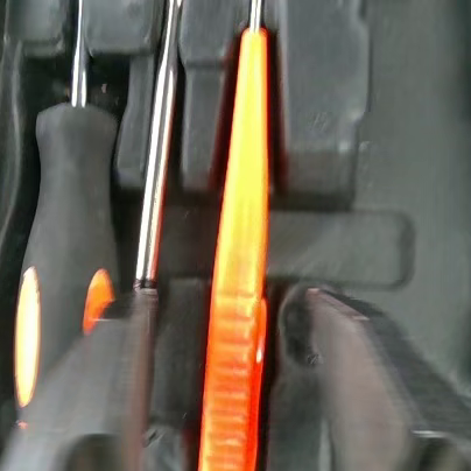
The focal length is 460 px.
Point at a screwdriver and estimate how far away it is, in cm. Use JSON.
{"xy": [236, 341], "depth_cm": 9.6}
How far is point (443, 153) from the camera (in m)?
0.110
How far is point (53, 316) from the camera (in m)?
0.100
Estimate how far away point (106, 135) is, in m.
0.106
